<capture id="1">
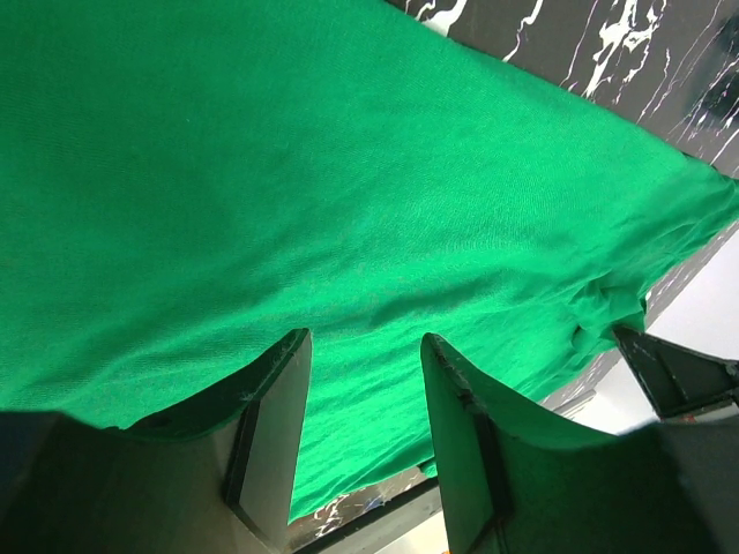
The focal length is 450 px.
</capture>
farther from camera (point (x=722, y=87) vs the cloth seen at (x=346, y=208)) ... point (x=722, y=87)
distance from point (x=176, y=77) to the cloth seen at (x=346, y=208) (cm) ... 6.8
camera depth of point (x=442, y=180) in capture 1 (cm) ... 17.3
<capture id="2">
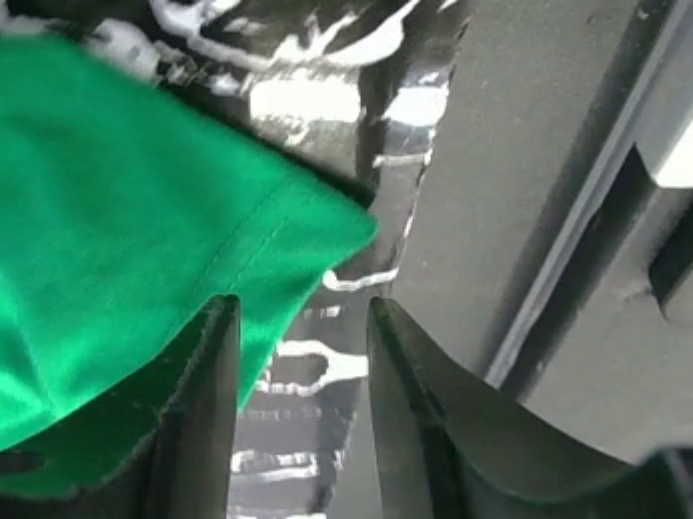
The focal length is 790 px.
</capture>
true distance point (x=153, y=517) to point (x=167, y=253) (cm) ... 8.5
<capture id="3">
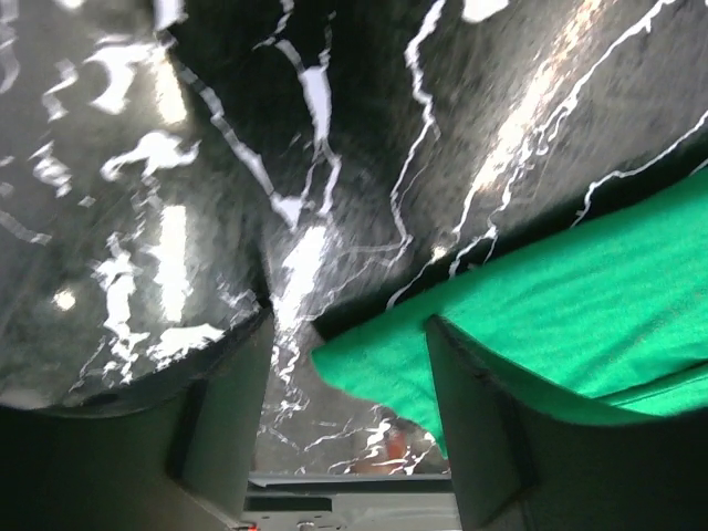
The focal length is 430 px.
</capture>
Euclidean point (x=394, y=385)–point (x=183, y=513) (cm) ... 10.9
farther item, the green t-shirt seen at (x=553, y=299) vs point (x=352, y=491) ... point (x=352, y=491)
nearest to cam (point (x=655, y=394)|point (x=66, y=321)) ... point (x=66, y=321)
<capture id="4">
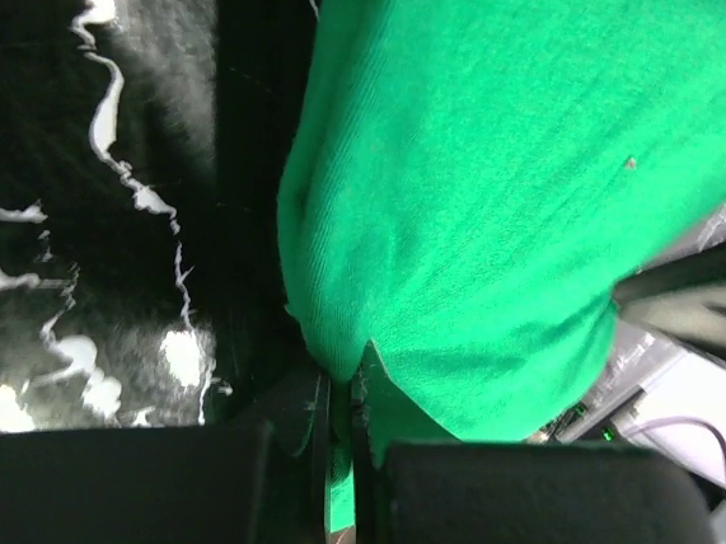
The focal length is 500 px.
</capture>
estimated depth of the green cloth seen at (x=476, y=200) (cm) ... 13.9
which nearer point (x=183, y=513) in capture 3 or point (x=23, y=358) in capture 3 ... point (x=183, y=513) in capture 3
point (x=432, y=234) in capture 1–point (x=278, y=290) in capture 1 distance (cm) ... 7.1
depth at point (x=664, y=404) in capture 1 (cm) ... 35.6
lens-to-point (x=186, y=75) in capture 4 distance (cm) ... 8.6
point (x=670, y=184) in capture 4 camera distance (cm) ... 20.0
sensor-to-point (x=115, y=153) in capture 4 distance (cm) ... 8.6
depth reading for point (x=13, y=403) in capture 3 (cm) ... 18.0
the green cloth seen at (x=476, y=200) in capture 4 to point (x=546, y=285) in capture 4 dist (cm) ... 6.5
